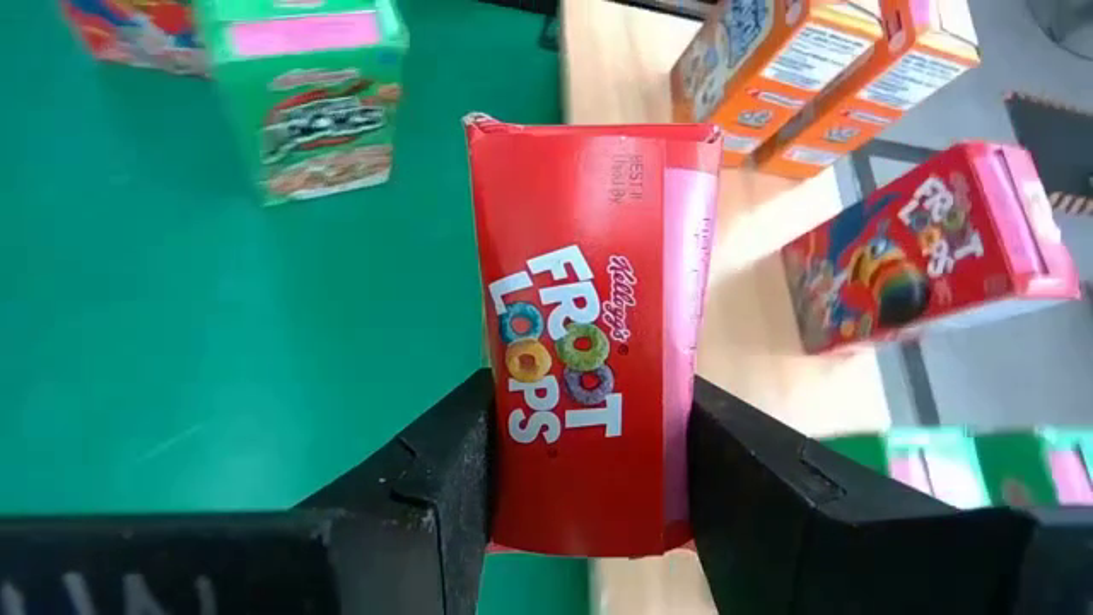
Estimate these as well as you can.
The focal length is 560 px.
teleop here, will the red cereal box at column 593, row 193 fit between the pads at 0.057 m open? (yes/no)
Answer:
Yes
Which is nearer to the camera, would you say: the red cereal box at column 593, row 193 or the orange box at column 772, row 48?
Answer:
The red cereal box is closer.
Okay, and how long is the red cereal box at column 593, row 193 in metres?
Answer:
My estimate is 0.066 m.
